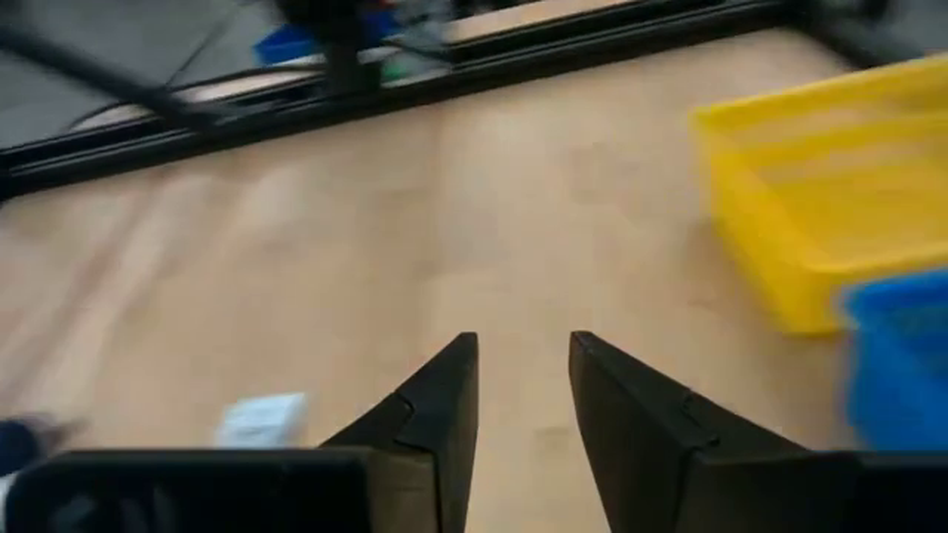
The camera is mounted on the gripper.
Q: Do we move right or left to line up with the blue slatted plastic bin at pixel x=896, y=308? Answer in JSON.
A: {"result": "right"}
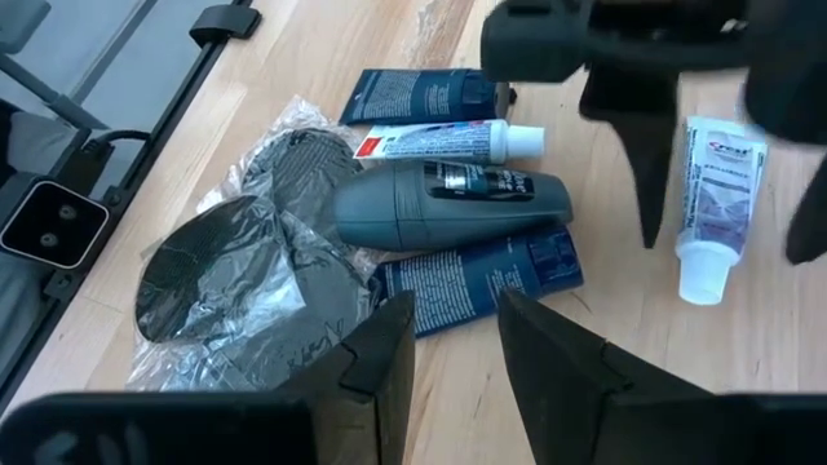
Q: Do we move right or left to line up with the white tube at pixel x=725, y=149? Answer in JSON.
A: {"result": "right"}
